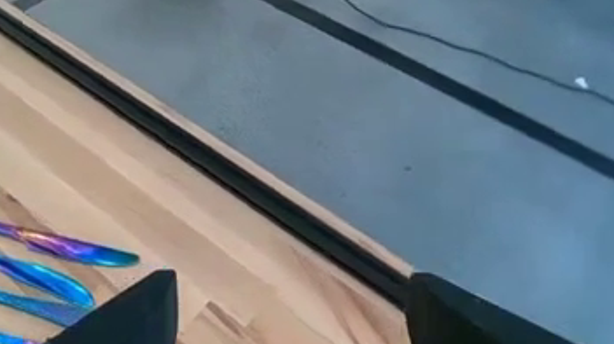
<question>How far are the fingers' ends from the patterned handle at x=58, y=309?</question>
<answer>42.0 centimetres</answer>
